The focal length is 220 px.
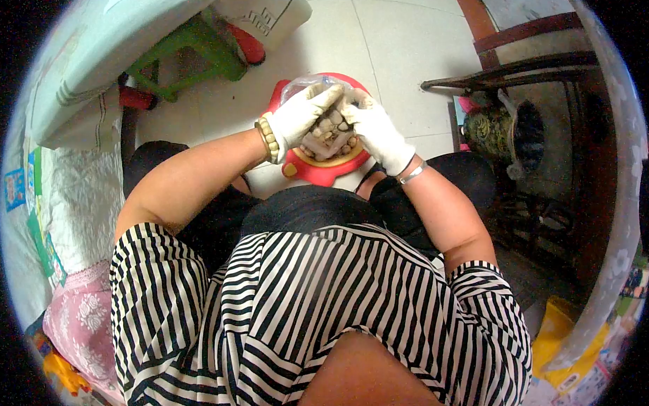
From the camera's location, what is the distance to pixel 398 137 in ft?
1.000

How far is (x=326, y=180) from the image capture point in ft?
1.989

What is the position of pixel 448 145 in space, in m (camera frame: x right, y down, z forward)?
(0.487, -0.230, 0.724)

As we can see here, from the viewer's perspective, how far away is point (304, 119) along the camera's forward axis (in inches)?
11.37

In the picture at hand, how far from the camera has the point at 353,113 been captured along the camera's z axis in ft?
1.009

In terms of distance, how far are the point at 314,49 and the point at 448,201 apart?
0.631 meters

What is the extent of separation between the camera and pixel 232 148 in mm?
255

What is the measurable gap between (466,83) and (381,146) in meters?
0.577

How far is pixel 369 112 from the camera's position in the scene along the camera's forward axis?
30.5 centimetres

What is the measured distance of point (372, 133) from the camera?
0.302 m

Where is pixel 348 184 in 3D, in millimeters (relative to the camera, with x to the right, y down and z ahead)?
(78, -61, 704)

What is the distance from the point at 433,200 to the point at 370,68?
56.8cm

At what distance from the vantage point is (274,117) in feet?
0.955

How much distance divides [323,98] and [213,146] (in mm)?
164

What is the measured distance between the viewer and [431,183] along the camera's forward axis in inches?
12.03

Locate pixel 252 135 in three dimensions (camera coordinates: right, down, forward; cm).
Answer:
(-9.8, -9.3, 27.4)
